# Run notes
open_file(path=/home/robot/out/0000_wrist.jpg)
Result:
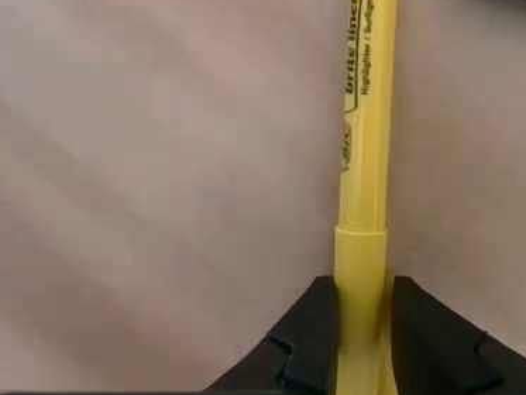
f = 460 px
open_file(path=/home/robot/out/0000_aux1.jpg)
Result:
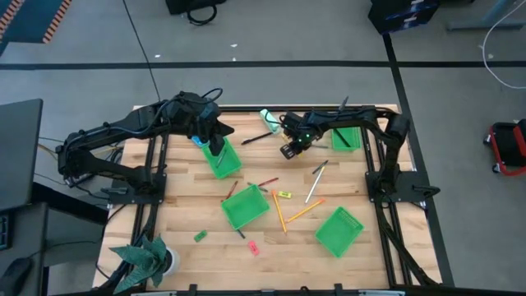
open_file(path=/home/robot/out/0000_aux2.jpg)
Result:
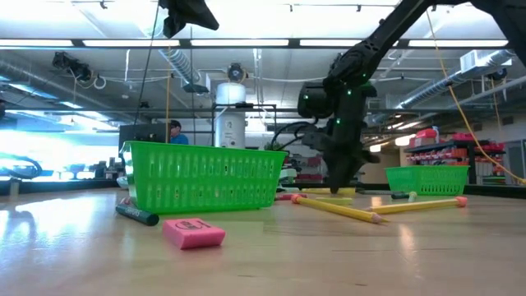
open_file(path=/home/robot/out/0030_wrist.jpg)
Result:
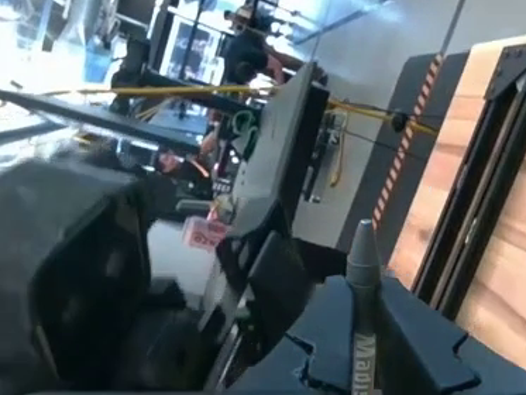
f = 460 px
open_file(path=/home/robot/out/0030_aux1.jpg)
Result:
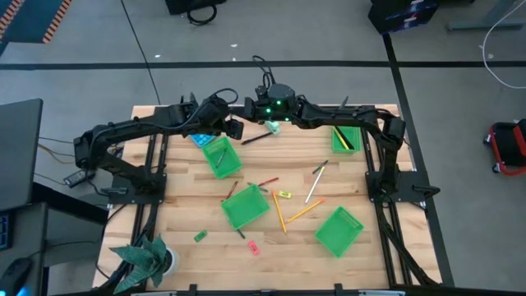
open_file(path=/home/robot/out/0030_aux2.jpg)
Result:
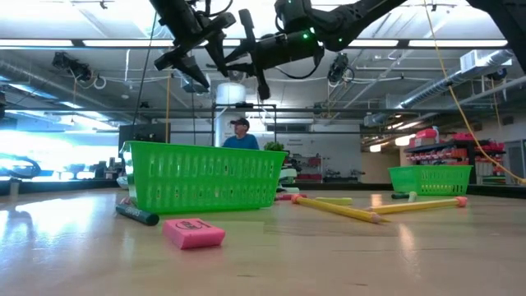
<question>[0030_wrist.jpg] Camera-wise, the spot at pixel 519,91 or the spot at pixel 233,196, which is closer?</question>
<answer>spot at pixel 519,91</answer>
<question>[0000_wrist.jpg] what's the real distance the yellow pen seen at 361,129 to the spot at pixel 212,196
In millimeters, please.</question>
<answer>43</answer>
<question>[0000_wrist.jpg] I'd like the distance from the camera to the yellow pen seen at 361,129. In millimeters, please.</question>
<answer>96</answer>
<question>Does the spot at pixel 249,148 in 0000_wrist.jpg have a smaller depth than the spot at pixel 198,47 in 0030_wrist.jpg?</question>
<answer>Yes.</answer>
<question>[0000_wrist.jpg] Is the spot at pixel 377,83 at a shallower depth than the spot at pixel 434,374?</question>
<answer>No.</answer>
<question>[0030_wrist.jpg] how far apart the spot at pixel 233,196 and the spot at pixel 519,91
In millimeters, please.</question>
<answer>976</answer>
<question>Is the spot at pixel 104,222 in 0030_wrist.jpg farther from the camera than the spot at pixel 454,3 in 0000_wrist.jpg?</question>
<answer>Yes.</answer>
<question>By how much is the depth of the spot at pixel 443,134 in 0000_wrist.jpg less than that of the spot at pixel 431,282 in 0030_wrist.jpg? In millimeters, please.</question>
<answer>409</answer>
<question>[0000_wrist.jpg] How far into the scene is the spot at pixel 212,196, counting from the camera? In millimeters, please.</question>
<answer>118</answer>
